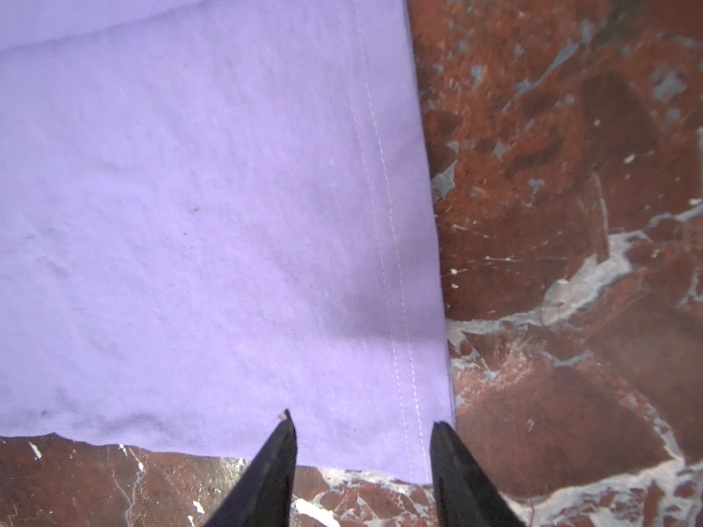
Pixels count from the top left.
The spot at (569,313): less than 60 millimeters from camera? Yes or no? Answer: no
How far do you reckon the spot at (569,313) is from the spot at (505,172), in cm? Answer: 5.4 centimeters
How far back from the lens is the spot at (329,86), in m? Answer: 0.105 meters
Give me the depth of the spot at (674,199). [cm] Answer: 9.1 centimeters
